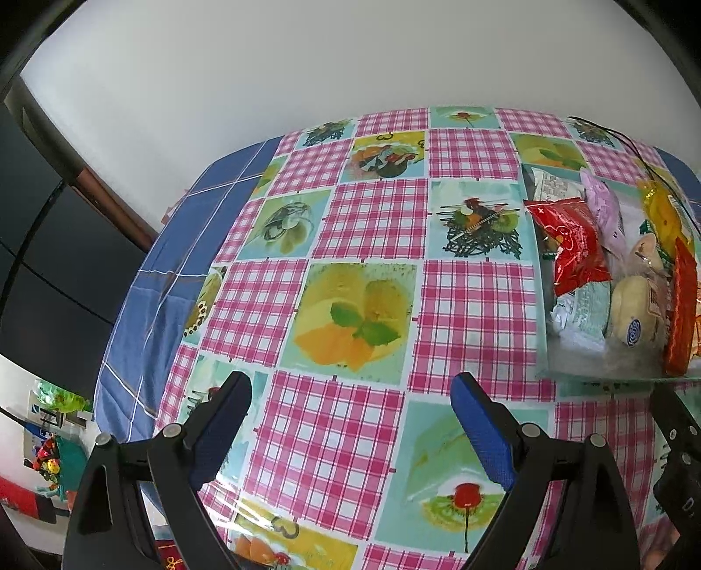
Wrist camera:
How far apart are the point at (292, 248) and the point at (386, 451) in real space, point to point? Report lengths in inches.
9.4
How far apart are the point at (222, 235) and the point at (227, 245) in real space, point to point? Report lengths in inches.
1.4
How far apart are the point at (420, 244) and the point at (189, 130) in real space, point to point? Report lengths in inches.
29.4
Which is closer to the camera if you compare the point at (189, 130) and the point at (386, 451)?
point at (386, 451)
